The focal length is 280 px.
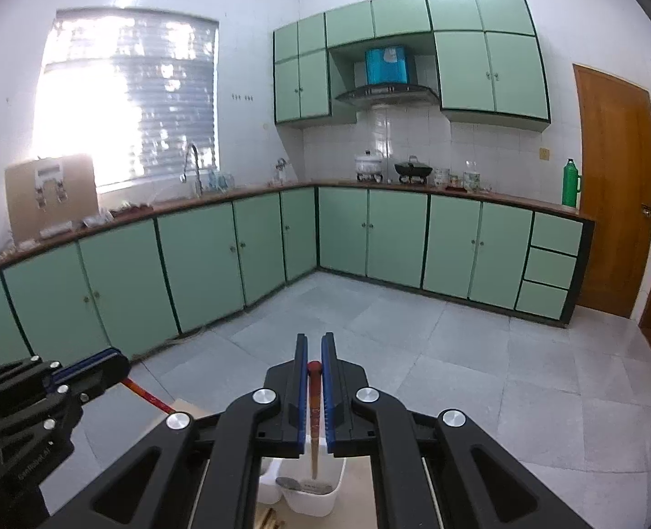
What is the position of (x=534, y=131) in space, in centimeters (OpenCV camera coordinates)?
(164.8, -104.4, 154.5)

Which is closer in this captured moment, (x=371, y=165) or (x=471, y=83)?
(x=471, y=83)

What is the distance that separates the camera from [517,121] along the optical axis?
1.41 m

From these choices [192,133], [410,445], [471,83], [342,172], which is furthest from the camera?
[342,172]

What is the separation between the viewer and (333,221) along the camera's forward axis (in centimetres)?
226.6

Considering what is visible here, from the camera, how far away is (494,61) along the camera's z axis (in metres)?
1.22

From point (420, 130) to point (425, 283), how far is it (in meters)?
1.29

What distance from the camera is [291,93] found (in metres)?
2.18

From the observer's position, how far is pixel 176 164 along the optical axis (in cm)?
172.1

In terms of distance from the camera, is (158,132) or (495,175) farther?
(495,175)

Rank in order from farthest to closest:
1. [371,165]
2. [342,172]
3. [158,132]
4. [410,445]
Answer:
[342,172] → [371,165] → [158,132] → [410,445]

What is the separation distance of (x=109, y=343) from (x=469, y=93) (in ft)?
8.48

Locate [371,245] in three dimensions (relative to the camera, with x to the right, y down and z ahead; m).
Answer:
(0.355, -0.145, 2.132)

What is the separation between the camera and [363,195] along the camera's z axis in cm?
203.5

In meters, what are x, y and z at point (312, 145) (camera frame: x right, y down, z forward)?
(-0.133, -1.257, 2.768)

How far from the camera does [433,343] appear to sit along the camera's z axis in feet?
4.74

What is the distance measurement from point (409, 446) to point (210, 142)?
229.7cm

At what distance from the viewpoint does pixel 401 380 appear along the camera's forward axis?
46.76 inches

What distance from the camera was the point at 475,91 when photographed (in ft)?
4.55

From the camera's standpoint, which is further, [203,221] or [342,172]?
[342,172]

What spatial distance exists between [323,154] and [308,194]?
0.79 metres

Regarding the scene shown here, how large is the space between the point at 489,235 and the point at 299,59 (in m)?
2.13

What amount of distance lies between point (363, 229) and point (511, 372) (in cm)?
145.2
